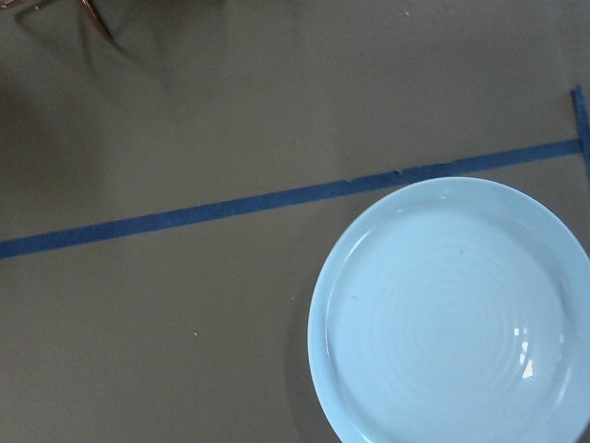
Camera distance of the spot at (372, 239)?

0.274 m.

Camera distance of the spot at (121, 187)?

0.265 m.

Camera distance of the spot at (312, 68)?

0.282 m.

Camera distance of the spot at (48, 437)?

0.253 m.

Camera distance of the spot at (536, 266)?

0.284 m.

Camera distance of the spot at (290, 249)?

0.274 m.

